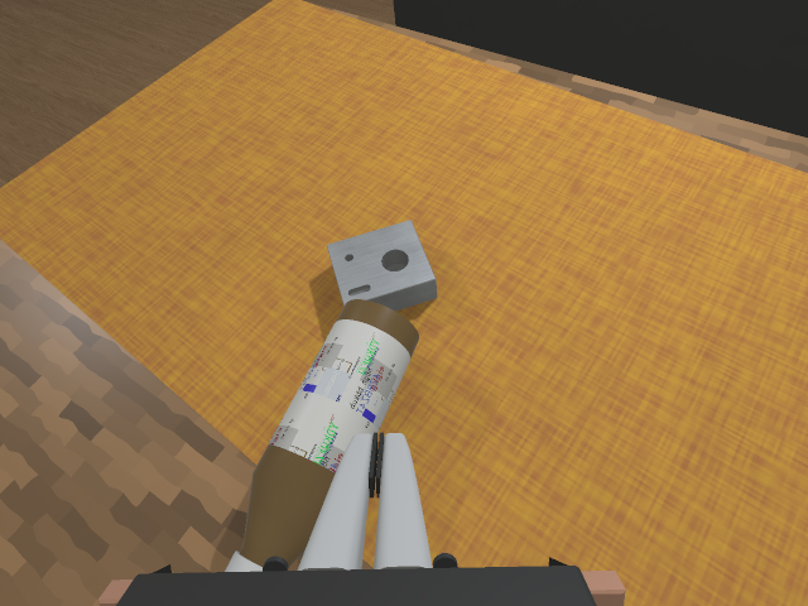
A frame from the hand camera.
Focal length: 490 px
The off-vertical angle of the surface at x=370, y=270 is 90°.
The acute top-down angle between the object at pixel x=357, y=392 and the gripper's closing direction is 66°.
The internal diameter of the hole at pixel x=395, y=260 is 0.019 m.
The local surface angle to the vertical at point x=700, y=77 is 0°.
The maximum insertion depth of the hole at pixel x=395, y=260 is 0.017 m.
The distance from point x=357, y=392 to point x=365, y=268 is 0.102 m.
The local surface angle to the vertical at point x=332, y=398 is 83°.
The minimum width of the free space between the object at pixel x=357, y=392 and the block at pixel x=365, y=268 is 0.005 m.
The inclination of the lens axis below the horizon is 58°.
